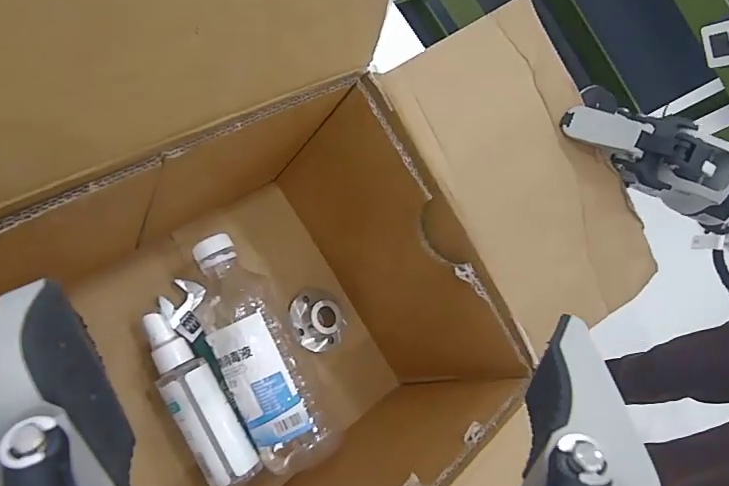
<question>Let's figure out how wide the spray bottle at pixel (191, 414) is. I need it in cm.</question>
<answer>3.9cm</answer>
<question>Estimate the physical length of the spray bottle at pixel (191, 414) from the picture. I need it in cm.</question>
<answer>13.6cm</answer>
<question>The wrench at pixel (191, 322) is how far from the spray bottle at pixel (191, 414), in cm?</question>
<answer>7.4cm</answer>
